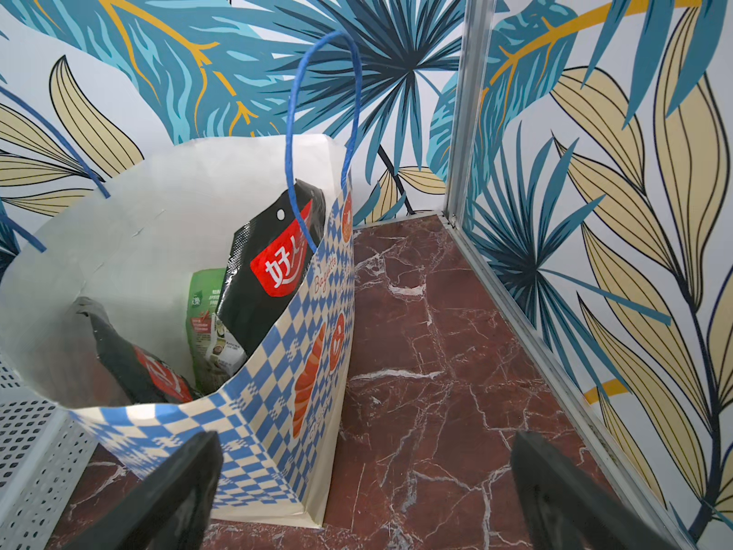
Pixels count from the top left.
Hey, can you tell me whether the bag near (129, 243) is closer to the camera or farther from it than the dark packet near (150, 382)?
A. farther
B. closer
A
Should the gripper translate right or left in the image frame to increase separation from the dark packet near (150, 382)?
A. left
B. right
B
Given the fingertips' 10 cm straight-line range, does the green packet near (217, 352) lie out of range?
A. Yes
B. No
A
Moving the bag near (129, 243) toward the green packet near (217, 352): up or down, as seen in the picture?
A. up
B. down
B
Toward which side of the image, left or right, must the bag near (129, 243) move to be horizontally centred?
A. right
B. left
A
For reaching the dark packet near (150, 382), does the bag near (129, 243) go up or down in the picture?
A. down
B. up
A
